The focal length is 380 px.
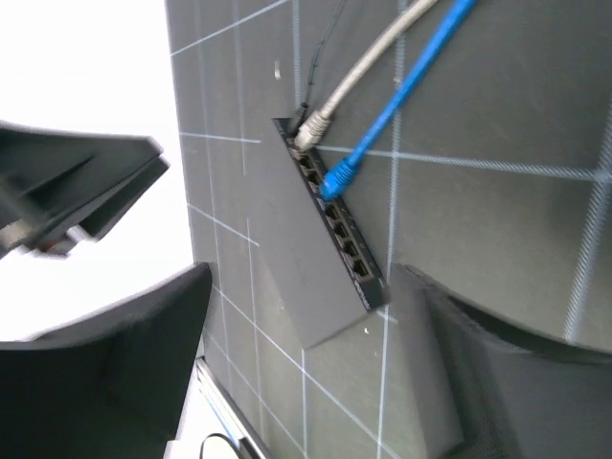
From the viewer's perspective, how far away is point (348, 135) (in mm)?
251

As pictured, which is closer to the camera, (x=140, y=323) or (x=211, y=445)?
(x=140, y=323)

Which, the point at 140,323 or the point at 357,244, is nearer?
the point at 140,323

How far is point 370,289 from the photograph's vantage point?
239 millimetres

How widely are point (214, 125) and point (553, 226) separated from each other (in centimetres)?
37.6

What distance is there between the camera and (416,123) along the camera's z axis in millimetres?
203

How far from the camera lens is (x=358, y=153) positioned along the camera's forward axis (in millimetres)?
240

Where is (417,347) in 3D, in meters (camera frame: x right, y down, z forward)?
(0.035, 0.037, 0.117)

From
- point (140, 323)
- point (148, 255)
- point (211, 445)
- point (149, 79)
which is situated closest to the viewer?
point (140, 323)

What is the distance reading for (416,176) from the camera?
0.689 feet

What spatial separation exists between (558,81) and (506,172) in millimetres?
40

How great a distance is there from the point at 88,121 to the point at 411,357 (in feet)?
1.868

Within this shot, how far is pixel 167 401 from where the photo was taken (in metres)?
0.104

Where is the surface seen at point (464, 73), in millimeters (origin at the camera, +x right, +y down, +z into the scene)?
(75, -74, 175)

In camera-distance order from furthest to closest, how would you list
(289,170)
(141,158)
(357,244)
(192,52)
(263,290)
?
(192,52)
(263,290)
(289,170)
(357,244)
(141,158)

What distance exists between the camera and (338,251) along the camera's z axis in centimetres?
24.4

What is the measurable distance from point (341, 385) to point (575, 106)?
0.261 meters

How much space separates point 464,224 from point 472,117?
0.052 meters

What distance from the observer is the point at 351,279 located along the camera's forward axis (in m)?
0.237

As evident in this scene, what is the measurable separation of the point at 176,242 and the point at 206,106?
27.1 cm

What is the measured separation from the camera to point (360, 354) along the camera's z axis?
0.286 m

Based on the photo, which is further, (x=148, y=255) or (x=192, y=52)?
(x=148, y=255)

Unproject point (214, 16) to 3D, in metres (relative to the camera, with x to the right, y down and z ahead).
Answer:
(-0.096, -0.223, 0.390)
